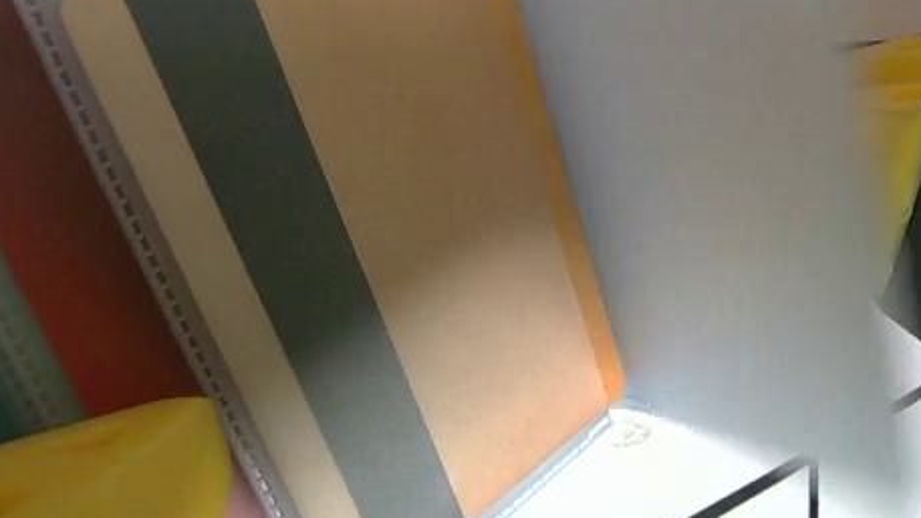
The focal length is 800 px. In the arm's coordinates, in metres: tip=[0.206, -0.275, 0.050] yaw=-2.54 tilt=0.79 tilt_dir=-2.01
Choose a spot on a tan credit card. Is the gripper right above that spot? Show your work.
Tan credit card: pixel (339, 265)
Going straight down, the gripper lands at: (453, 369)
Error right in the picture ≈ -0.016 m
Error up in the picture ≈ 0.019 m
Picture right, in the arm's axes = (cos(yaw), sin(yaw)) = (cos(-2.54), sin(-2.54)) = (-0.824, -0.566)
Picture up, in the arm's axes = (-sin(yaw), cos(yaw)) = (0.566, -0.824)
Move = error right × picture right + error up × picture up = -0.016 × (-0.824, -0.566) + 0.019 × (0.566, -0.824) = (0.024, -0.007) m
New position = tip + move = (0.206, -0.275) + (0.024, -0.007) = (0.230, -0.282) m
Distance to move = √(0.024² + (-0.007)²) = 0.025 m
Lined up (within 0.02 m)? 0.025 ≥ 0.02, so no
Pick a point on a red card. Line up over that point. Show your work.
Red card: pixel (15, 184)
Going straight down, the gripper lands at: (453, 369)
Error right in the picture ≈ -0.050 m
Error up in the picture ≈ 0.031 m
Picture right, in the arm's axes = (cos(yaw), sin(yaw)) = (cos(-2.54), sin(-2.54)) = (-0.824, -0.566)
Picture up, in the arm's axes = (-sin(yaw), cos(yaw)) = (0.566, -0.824)
Move = error right × picture right + error up × picture up = -0.050 × (-0.824, -0.566) + 0.031 × (0.566, -0.824) = (0.059, 0.003) m
New position = tip + move = (0.206, -0.275) + (0.059, 0.003) = (0.265, -0.272) m
Distance to move = √(0.059² + 0.003²) = 0.059 m
Lined up before the move (within 0.02 m)? 0.059 ≥ 0.02, so no
